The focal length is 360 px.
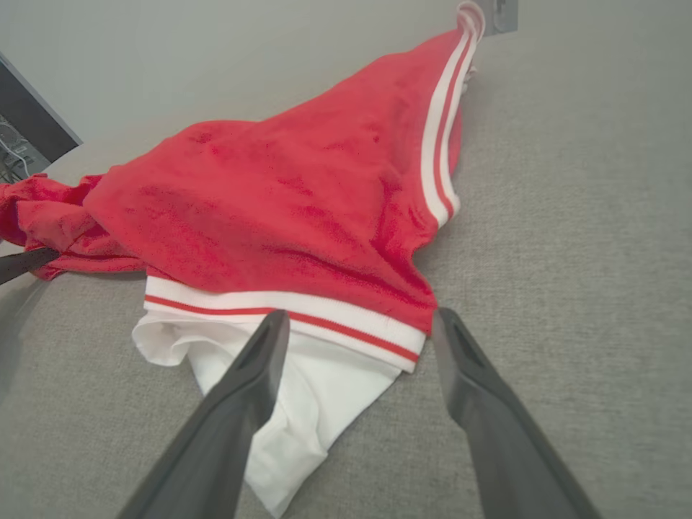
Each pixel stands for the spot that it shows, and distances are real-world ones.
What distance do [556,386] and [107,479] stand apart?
209mm

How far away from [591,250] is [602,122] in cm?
10.0

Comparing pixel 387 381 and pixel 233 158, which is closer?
pixel 387 381

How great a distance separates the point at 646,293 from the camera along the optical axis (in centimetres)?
13.2

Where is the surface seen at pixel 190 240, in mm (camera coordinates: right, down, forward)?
(-78, -9, 183)

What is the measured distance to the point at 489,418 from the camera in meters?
0.067

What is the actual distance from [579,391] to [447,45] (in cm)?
21.1

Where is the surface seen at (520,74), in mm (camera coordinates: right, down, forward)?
(130, -137, 270)

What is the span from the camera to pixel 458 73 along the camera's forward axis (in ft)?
0.679

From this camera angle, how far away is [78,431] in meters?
0.190

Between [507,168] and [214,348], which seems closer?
[214,348]

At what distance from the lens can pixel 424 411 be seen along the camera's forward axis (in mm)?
134

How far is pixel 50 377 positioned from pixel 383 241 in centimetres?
23.4

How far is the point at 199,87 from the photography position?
30.42 inches

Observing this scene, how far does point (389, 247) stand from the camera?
0.151 m

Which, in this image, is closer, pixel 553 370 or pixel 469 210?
pixel 553 370

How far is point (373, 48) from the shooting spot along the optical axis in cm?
64.3

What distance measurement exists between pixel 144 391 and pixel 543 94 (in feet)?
1.008

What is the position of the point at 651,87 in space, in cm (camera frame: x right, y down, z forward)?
(18.6, -10.5, 21.3)

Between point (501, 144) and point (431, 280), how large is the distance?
106 millimetres

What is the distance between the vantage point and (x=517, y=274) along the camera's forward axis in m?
0.155

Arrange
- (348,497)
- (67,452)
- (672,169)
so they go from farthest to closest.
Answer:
(67,452), (672,169), (348,497)

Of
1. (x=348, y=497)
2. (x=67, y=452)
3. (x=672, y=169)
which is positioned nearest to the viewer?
(x=348, y=497)
